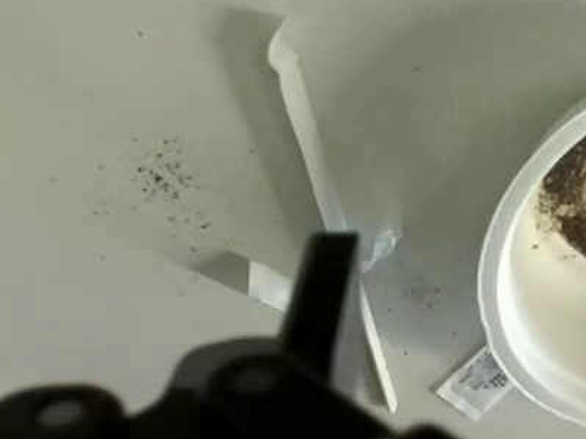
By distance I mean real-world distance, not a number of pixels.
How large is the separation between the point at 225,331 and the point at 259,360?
1.017 ft

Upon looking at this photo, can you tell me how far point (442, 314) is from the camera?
0.43 meters

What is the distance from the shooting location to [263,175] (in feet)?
1.28

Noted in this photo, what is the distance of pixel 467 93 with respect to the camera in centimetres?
37.9

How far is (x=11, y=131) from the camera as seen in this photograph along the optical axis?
0.38m

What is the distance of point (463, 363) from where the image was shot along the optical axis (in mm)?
444

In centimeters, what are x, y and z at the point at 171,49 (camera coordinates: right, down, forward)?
(-3.9, -5.7, 36.3)

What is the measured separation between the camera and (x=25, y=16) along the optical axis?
355mm

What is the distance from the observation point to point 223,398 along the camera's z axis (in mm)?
114

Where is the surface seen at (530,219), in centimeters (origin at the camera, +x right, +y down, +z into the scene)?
(9.1, 0.0, 40.3)

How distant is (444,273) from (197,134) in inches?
4.41

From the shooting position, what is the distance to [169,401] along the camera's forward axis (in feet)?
0.41

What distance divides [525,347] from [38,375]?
18.6cm

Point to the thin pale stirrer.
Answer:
[376,358]

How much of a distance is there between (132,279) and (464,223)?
125 mm

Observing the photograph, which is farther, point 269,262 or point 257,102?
point 269,262
